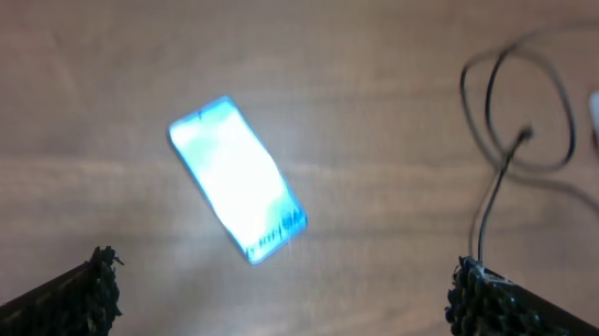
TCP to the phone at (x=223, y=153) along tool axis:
256 millimetres
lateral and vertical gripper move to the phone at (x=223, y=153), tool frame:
66 millimetres left and 89 millimetres down
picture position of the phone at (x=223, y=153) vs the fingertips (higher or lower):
higher
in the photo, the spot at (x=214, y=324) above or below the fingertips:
below
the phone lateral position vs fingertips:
66 millimetres left
